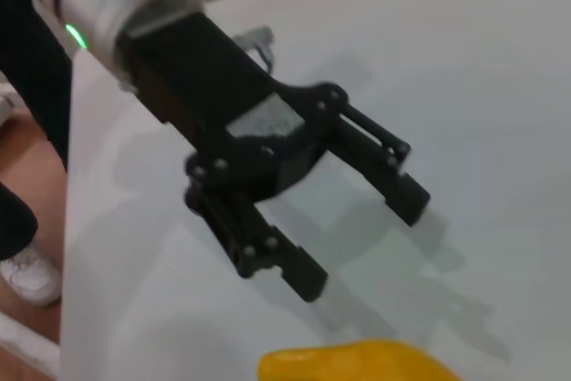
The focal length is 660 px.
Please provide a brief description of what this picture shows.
A black two-fingered robotic gripper is positioned above a pale tabletop, with a yellow object partly visible at the bottom edge and part of a person at the left.
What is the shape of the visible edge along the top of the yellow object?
Smooth and gently curved.
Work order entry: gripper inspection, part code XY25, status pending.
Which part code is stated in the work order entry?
XY25
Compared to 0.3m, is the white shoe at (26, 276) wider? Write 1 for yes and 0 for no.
0
